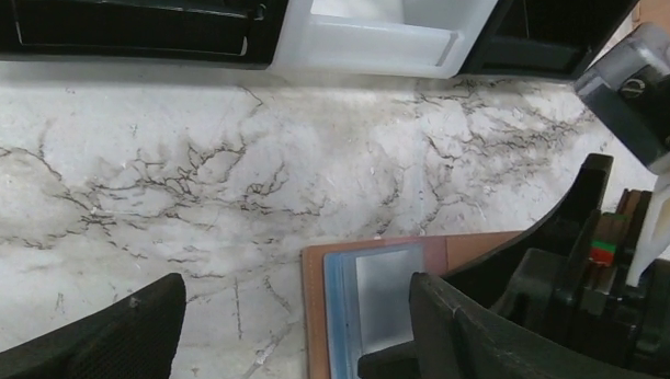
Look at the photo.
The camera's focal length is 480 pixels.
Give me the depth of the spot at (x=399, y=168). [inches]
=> about 12.0 inches
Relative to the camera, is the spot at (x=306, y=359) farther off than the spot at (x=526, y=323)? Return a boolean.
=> true
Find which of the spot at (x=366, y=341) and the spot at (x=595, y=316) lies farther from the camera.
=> the spot at (x=366, y=341)
